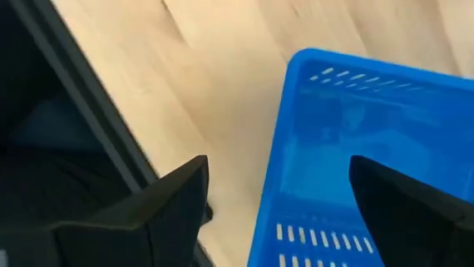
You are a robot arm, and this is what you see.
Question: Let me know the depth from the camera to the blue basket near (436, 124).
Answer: 16.5cm.

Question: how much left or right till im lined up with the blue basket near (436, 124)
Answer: Right 10.0cm.

